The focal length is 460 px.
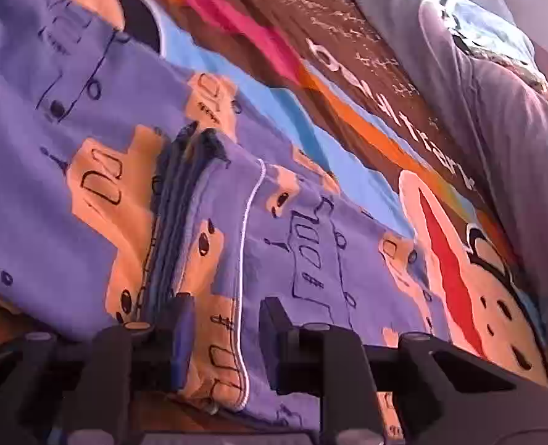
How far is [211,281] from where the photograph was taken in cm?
18.3

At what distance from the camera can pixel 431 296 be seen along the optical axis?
12.62 inches

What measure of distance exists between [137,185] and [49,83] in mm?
59

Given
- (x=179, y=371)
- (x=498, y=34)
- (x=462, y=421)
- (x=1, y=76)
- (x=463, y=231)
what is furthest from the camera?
(x=498, y=34)

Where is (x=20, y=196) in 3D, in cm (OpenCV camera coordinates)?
(-8.3, -0.8, 13.4)

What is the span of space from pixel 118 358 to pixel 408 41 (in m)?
1.092

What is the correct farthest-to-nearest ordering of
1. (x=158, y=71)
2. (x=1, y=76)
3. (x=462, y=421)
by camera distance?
(x=158, y=71) > (x=1, y=76) > (x=462, y=421)

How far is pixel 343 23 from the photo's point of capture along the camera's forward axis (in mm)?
899

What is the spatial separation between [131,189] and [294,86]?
30.4cm

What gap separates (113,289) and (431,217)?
423mm

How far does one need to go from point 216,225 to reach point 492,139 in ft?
2.438

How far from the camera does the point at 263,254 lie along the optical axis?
21.2cm

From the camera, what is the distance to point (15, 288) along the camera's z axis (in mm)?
112

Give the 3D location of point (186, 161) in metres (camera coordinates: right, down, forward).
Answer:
(-0.039, -0.027, 0.200)

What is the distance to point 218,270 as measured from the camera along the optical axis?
187mm

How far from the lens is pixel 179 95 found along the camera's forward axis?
0.237m

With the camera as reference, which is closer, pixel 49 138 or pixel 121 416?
pixel 121 416

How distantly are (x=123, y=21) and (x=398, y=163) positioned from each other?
1.196 feet

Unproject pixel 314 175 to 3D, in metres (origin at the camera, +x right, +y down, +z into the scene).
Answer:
(0.028, -0.032, 0.317)

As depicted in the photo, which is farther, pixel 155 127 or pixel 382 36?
pixel 382 36

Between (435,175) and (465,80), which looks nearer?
(435,175)

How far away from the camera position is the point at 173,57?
0.302 metres

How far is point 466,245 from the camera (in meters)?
0.538
